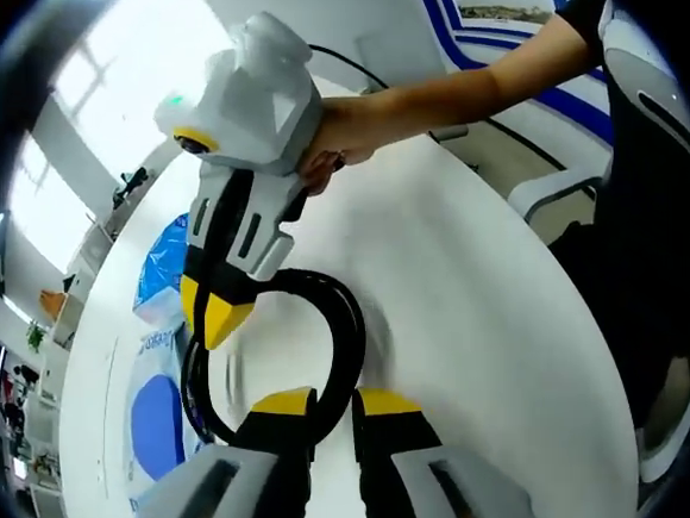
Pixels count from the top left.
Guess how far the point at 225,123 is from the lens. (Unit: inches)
~3.5 inches

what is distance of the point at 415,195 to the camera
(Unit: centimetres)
~21.3 centimetres

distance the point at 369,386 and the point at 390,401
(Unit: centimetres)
~4.5 centimetres

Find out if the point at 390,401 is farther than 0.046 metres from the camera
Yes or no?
Yes

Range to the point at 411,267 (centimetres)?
~17.2 centimetres

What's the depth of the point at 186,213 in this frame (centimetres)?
~26.8 centimetres

